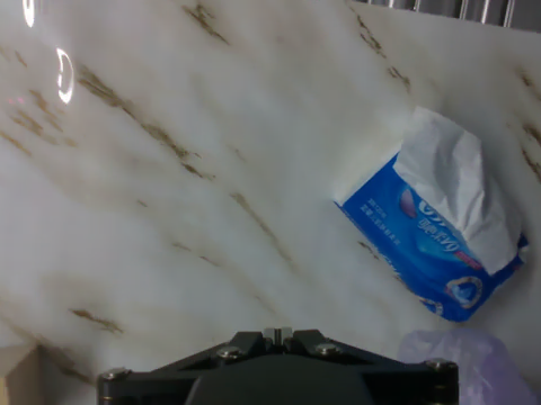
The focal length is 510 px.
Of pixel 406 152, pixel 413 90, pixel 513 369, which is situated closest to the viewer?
pixel 513 369

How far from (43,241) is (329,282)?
0.760 feet

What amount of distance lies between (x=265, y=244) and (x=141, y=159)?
0.395 feet

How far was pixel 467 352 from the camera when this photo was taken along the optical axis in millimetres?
293

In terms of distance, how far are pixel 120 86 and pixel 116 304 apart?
173 mm

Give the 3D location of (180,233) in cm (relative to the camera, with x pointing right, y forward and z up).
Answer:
(-7.2, 41.4, -2.5)

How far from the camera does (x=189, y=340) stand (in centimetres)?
42.6

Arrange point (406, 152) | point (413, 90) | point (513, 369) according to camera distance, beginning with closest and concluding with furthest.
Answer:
1. point (513, 369)
2. point (406, 152)
3. point (413, 90)

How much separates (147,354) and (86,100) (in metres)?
0.209

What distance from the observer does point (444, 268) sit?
15.11 inches

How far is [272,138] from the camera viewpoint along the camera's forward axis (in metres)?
0.410

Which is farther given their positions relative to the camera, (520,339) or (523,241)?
(520,339)

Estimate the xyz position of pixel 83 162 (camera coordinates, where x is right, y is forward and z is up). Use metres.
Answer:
(-0.144, 0.400, 0.031)

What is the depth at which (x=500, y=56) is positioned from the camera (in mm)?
418

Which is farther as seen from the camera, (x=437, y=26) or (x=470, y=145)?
(x=437, y=26)

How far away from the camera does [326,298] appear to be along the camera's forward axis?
0.431 meters

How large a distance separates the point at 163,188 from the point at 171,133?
0.145ft

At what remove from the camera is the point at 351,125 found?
0.414 metres

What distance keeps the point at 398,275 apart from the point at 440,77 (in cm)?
16.7

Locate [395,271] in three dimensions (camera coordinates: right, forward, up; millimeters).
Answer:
(106, 432, -59)

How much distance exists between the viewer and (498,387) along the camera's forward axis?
289 millimetres

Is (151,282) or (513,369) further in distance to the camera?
(151,282)

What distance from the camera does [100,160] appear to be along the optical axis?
40.1 cm
